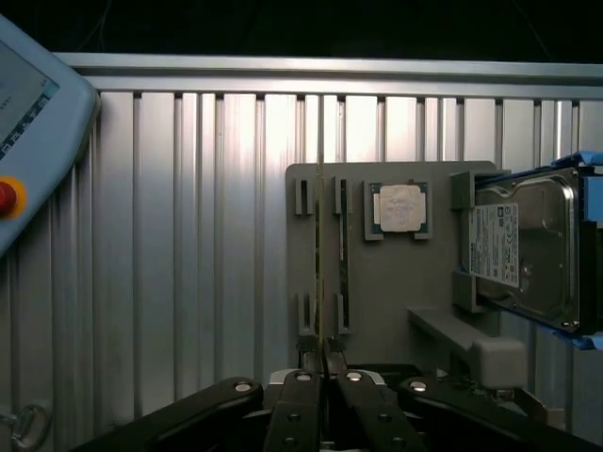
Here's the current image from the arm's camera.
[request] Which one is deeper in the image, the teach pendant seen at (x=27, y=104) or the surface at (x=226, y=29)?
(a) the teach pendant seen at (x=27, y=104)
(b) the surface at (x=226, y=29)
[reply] b
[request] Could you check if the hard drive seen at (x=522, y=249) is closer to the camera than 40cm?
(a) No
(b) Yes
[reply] b
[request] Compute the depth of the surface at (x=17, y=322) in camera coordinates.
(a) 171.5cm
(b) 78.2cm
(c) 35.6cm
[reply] c
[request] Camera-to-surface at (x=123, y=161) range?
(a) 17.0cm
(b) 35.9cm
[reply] b
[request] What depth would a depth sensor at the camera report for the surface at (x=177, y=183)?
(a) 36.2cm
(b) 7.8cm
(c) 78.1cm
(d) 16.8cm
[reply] a
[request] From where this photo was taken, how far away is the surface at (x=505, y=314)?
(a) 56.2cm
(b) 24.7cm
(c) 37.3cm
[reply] c
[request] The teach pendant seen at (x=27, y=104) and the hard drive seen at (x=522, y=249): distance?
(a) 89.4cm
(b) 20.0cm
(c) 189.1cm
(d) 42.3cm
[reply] d
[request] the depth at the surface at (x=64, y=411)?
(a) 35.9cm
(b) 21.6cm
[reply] a
